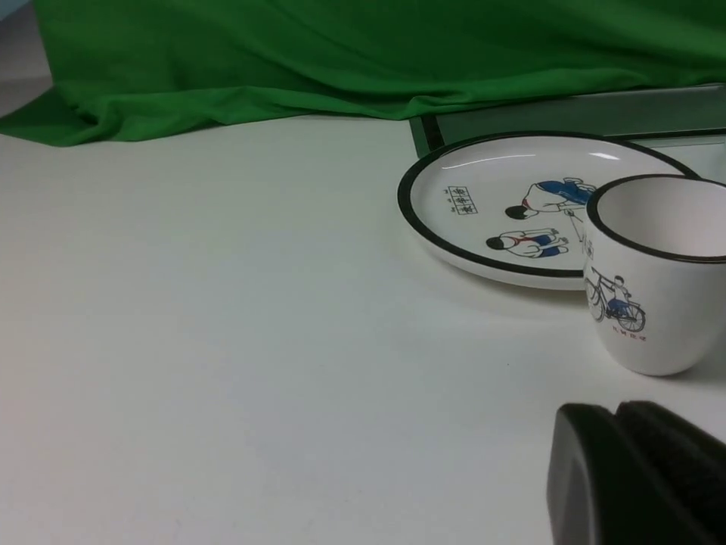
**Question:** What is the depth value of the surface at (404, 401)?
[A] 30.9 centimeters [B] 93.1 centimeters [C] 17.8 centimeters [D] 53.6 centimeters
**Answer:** A

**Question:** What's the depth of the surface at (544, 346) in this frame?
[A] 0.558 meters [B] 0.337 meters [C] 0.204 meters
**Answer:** B

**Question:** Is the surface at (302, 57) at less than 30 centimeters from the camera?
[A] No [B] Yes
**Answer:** A

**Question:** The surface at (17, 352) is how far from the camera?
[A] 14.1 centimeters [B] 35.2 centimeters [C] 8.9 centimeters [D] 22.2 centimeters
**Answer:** B

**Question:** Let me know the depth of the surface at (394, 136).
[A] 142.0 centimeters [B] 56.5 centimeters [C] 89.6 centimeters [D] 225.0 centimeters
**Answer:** B

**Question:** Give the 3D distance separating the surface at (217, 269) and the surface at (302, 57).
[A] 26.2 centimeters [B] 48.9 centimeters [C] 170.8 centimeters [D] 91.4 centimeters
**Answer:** A

